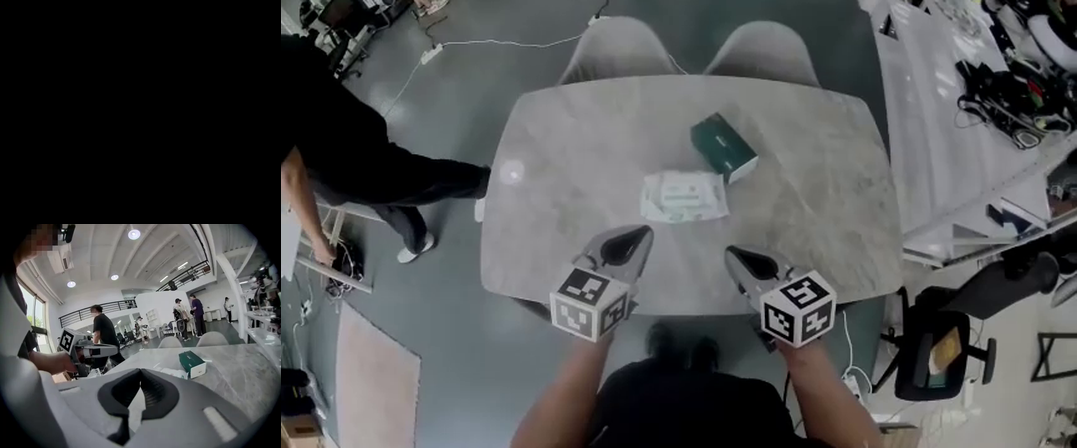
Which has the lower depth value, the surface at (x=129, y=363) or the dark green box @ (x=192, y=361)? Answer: Closer: the dark green box @ (x=192, y=361)
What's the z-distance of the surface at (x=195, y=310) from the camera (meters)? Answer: Depth: 2.03 m.
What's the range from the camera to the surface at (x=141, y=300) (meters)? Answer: It's roughly 5.13 m from the lens.
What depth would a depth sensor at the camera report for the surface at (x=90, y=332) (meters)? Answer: About 5.65 m from the camera.
